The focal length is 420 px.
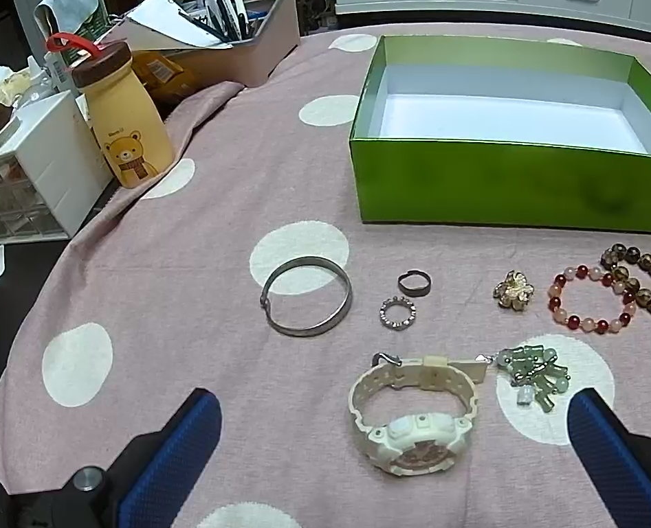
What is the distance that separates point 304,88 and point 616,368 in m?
0.437

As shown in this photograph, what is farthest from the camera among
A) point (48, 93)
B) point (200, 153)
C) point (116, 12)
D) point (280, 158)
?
point (116, 12)

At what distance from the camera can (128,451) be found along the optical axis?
0.081 meters

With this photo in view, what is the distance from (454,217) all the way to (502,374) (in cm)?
12.1

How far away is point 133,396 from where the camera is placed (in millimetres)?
248

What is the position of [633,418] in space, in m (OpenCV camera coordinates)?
(0.169, 0.088, 0.178)

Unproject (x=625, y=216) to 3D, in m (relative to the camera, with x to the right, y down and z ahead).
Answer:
(0.216, -0.036, 0.250)

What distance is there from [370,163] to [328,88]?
249mm

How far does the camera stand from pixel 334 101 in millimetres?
443

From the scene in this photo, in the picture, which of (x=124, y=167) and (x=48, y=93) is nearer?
(x=124, y=167)

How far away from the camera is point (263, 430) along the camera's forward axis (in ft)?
0.726

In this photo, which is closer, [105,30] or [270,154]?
[270,154]

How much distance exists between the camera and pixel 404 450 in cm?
16.9

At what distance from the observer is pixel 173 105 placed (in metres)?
0.501

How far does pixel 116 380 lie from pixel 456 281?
0.240m

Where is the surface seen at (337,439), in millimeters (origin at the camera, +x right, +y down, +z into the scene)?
(4, 93, 211)

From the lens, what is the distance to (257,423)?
0.224 m

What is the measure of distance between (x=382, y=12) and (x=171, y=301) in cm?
187.4

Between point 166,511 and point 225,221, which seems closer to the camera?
point 166,511

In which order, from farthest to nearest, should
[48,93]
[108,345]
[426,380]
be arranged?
[48,93] → [108,345] → [426,380]

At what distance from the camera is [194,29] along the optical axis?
42.7cm

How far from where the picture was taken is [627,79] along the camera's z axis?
0.336m

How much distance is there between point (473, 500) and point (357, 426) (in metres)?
0.071
